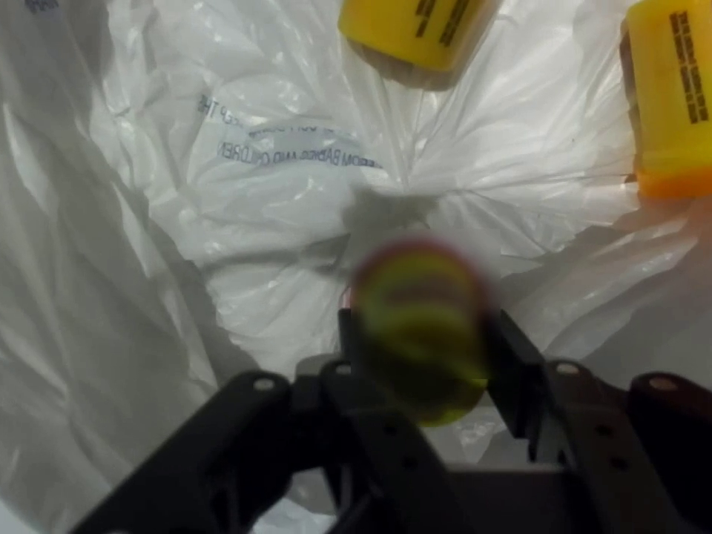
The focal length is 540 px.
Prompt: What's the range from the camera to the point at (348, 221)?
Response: 198mm

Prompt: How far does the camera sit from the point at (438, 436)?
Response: 185mm

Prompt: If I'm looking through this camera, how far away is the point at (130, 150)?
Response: 189mm

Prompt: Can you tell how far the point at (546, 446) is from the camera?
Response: 118mm

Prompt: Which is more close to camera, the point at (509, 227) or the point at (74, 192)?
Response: The point at (74, 192)

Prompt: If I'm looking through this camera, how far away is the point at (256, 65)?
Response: 182mm

